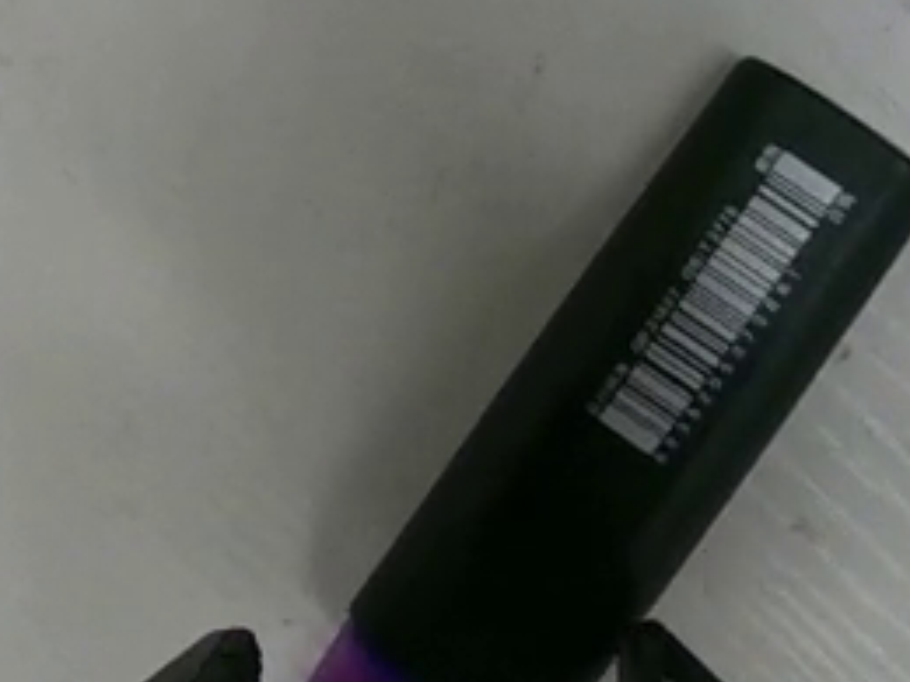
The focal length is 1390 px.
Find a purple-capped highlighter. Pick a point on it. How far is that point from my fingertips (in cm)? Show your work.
Where the fingertips would meet: pixel (437, 654), depth ≈ 14.9 cm
Purple-capped highlighter: pixel (715, 299), depth ≈ 13.5 cm
Forward = object depth − fingertip depth = 13.5 − 14.9 = -1.4 cm
Right of the fingertips ≈ 2.8 cm
Down from the fingertips ≈ -3.6 cm
Distance = √(forward² + right² + down²) = √((-1.4)² + 2.8² + (-3.6)²) = 4.8 cm
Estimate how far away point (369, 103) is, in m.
0.150
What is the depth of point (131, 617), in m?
0.172
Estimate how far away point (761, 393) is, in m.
0.138
